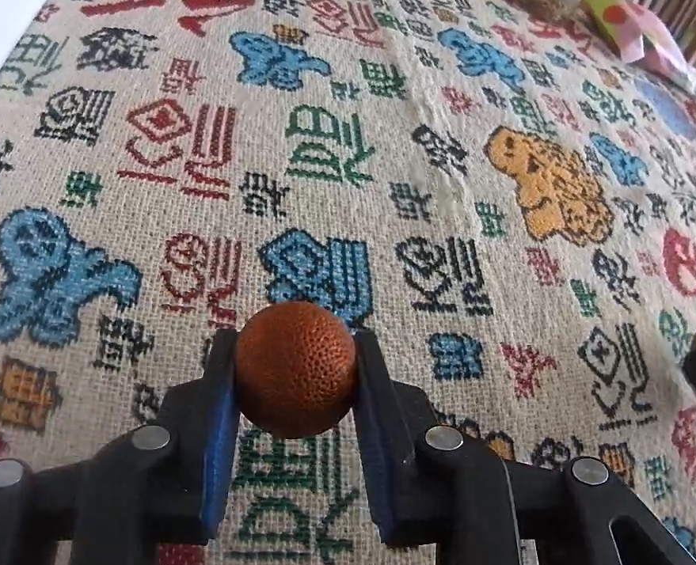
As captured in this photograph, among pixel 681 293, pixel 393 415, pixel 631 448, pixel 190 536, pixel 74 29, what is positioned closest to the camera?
pixel 190 536

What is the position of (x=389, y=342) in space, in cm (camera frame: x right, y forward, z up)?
(1.5, 17.9, -2.2)

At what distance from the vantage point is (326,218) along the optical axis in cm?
20.1

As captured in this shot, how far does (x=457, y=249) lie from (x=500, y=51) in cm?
23.1

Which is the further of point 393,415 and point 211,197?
point 211,197

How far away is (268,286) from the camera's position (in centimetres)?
17.6

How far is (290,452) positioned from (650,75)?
582 mm

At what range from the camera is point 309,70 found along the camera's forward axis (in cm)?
25.5

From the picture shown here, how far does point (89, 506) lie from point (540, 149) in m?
0.297

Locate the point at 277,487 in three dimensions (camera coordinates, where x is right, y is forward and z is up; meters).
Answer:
(-0.020, 0.140, -0.063)

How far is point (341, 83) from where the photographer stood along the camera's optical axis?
0.258 m

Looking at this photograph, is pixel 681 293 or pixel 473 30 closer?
pixel 681 293

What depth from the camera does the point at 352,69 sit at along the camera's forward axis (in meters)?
0.270

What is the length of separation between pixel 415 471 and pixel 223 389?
40 mm

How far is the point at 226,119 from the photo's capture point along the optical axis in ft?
0.709

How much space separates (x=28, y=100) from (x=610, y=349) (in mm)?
304

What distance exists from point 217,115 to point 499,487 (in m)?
0.203

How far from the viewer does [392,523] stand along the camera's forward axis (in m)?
0.071

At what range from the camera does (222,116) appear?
0.216m

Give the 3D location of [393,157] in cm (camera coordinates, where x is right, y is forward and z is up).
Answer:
(2.3, 23.5, 6.1)

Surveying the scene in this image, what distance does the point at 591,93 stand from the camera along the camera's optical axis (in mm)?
366

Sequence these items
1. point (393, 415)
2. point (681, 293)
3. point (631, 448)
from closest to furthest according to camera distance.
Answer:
1. point (393, 415)
2. point (631, 448)
3. point (681, 293)

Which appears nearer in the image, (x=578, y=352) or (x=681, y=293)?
(x=578, y=352)
